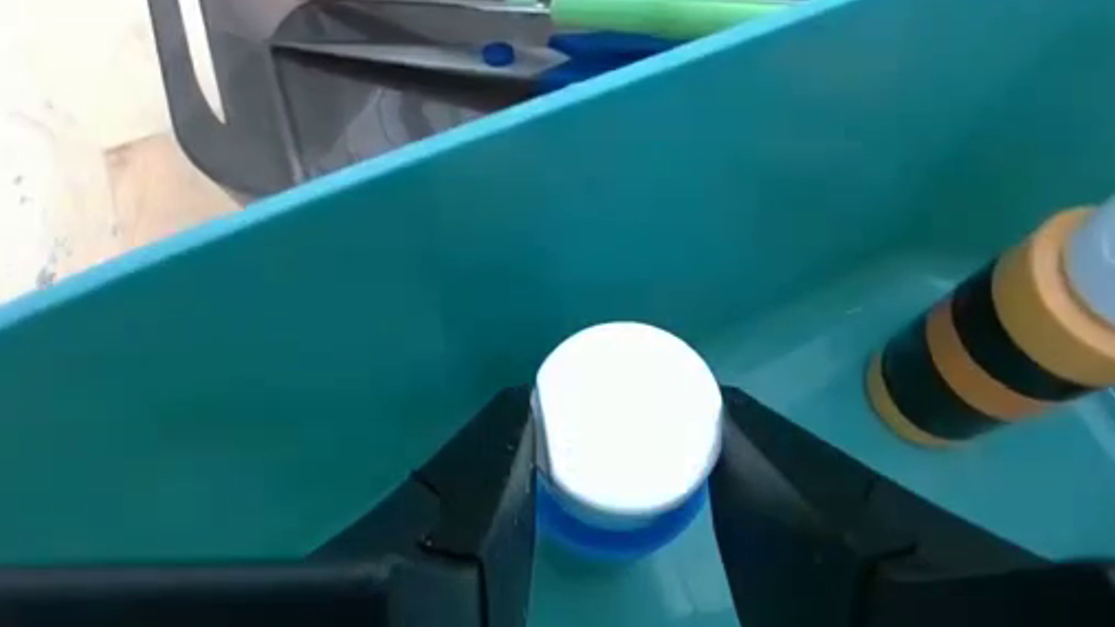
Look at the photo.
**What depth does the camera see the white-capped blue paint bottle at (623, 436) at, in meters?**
0.088m

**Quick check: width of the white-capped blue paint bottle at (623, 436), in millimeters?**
24mm

